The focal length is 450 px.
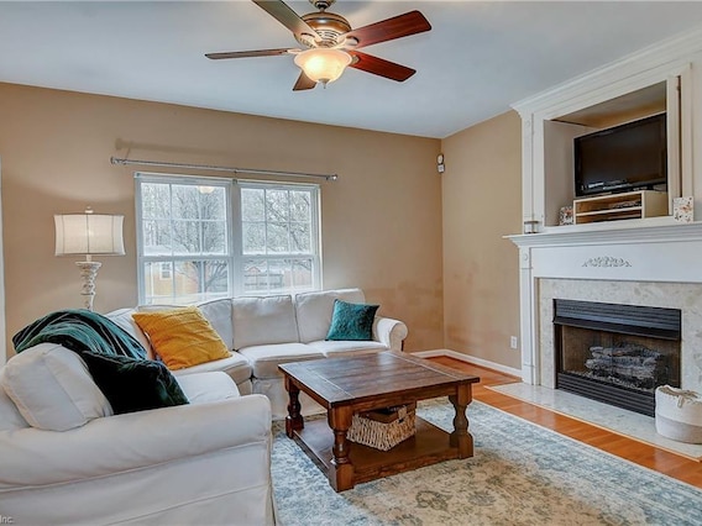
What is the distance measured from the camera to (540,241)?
12.9 ft

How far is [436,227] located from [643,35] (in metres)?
2.92

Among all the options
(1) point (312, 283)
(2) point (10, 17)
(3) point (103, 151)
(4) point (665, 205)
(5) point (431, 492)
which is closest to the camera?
(5) point (431, 492)

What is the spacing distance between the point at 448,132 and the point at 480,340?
7.87ft

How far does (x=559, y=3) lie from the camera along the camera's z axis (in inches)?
97.3

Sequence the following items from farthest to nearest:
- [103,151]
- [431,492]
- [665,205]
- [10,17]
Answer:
[103,151]
[665,205]
[10,17]
[431,492]

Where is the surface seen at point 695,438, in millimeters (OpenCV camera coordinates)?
(2109, 1078, 2670)

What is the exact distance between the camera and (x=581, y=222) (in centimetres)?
368

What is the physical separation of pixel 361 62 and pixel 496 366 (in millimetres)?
3387

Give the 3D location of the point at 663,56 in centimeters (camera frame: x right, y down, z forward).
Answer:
(213, -141, 299)

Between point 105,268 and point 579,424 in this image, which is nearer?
point 579,424

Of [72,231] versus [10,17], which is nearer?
[10,17]

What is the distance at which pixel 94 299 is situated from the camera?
3883mm

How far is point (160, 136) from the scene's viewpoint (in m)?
4.10

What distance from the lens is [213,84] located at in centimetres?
366

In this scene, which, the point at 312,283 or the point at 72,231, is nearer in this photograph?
the point at 72,231

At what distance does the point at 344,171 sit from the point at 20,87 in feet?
9.39

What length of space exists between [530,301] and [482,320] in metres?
0.83

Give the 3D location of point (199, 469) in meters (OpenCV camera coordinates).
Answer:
(-0.58, 0.79, 1.74)

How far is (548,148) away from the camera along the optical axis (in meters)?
3.97

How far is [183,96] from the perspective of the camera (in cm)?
396

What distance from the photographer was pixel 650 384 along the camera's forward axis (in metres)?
3.31

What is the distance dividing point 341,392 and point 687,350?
93.6 inches
